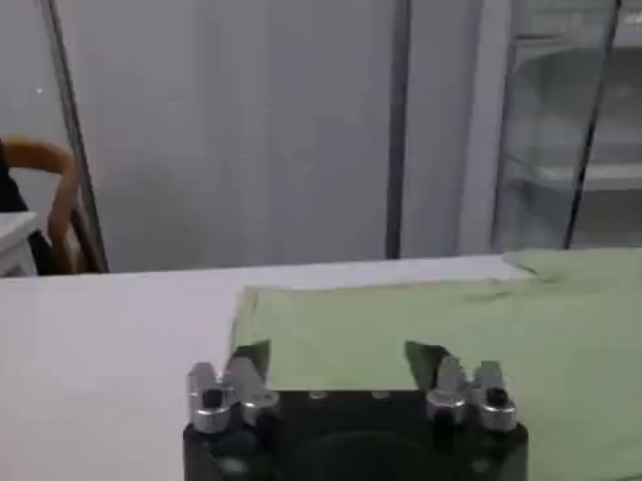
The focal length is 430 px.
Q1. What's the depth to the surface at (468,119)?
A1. around 172.1 cm

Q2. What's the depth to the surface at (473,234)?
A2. around 173.8 cm

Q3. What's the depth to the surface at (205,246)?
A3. around 181.9 cm

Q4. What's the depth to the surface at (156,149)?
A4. around 167.1 cm

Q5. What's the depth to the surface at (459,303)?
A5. around 44.8 cm

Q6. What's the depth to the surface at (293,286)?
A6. around 48.6 cm

